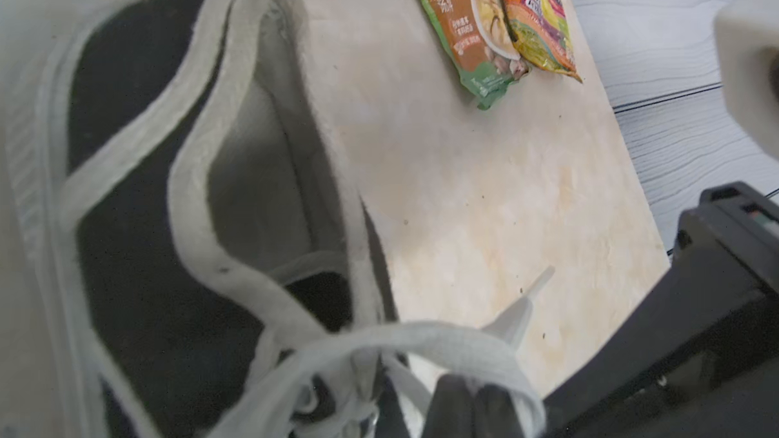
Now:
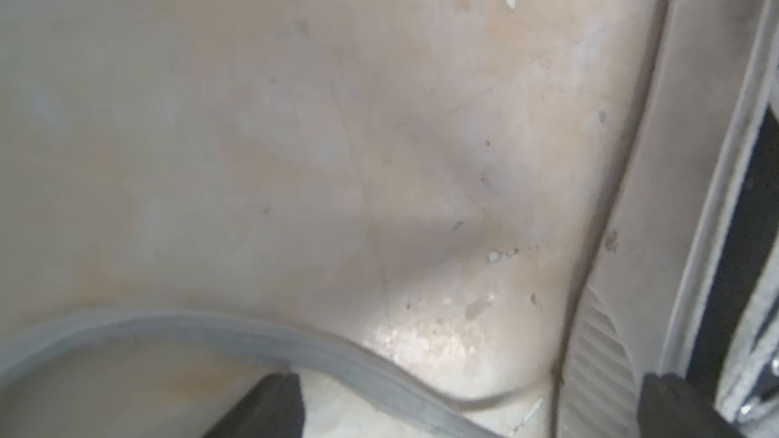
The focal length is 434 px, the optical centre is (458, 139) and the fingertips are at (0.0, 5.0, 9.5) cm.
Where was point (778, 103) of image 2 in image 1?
[103, 365]
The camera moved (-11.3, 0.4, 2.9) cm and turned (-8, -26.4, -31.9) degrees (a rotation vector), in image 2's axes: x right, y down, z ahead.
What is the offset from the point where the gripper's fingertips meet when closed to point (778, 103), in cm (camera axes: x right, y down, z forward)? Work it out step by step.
In image 1: (103, 365)
Lens distortion: small
With the camera's turn undone = (103, 365) rotated by (8, 26.4, 31.9) degrees = (326, 137)
Shift in x = 326 - 778 = -452 px
Pixels from centre = 326 - 458 = -132 px
Depth = (focal length * move right - pixels from centre * move ahead) / shift = (434 * (-11.3) - (-132) * 2.9) / (-452) = (-4904.2 - (-382.8)) / (-452) = -4521.4 / (-452) = 10.0 cm
Right of the camera = (x - centre x) * depth / focal length = (778 - 458) * 10.0 / 434 = 7.4 cm
Down from the camera = (y - centre y) * depth / focal length = (103 - 139) * 10.0 / 434 = -0.8 cm
Offset = (right, down, depth) - fingertips = (7.4, -0.8, 10.0) - (0.0, 5.0, 9.5) = (7.4, -5.8, 0.5) cm
Is that point where the fingertips would close? no
